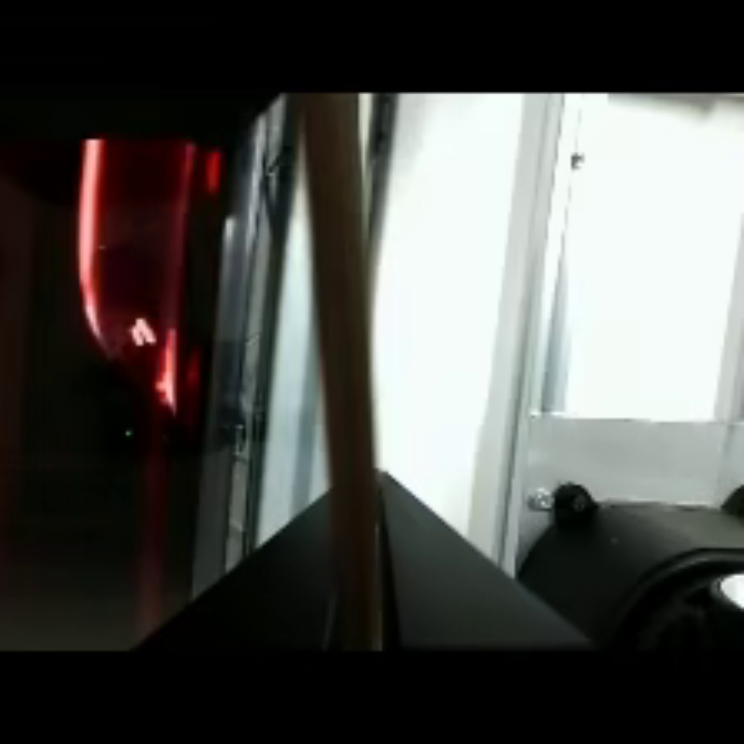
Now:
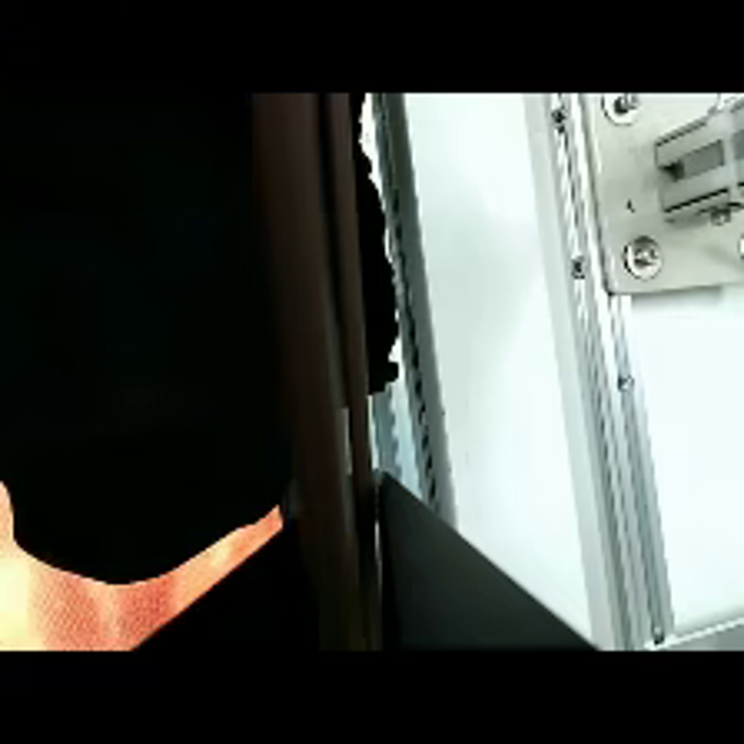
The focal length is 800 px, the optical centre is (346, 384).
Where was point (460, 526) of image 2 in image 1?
[382, 251]
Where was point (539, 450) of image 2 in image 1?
[479, 204]
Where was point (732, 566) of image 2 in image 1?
[646, 373]
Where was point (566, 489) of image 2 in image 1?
[496, 249]
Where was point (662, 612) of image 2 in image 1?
[562, 391]
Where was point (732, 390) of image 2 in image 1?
[693, 205]
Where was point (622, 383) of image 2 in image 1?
[579, 164]
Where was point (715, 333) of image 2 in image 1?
[691, 144]
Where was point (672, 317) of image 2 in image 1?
[650, 115]
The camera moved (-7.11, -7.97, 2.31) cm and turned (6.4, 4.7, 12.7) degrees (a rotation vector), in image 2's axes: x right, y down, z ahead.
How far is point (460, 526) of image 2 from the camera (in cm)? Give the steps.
Same point in image 1: (382, 251)
Lens distortion: small
With the camera's turn undone = (382, 251) rotated by (-6.4, -4.7, -12.7) degrees = (297, 343)
Parallax in y = 343 - 526 = -183 px
Pixels from centre = 343 - 384 = -41 px
Depth = (focal length * move down - pixels from centre * move ahead) / parallax = (800 * (-7.97) - (-41) * 2.31) / (-183) = (-6376 - (-94.71)) / (-183) = -6281.29 / (-183) = 34.3 cm
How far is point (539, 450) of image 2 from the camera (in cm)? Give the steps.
Same point in image 1: (479, 204)
Lens distortion: small
With the camera's turn undone = (479, 204) rotated by (-6.4, -4.7, -12.7) degrees = (379, 280)
Parallax in y = 280 - 450 = -170 px
Pixels from centre = 280 - 384 = -104 px
Depth = (focal length * move down - pixels from centre * move ahead) / parallax = (800 * (-7.97) - (-104) * 2.31) / (-170) = (-6376 - (-240.24)) / (-170) = -6135.76 / (-170) = 36.1 cm
